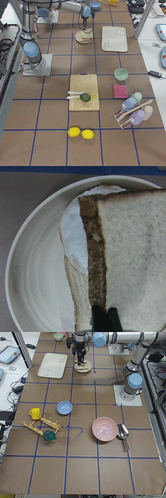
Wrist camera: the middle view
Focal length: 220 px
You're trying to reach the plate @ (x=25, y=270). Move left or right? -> left
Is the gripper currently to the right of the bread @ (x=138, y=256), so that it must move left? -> no
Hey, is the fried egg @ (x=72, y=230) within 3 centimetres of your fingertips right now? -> no
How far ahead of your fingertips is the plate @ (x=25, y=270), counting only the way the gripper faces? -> about 5.5 centimetres
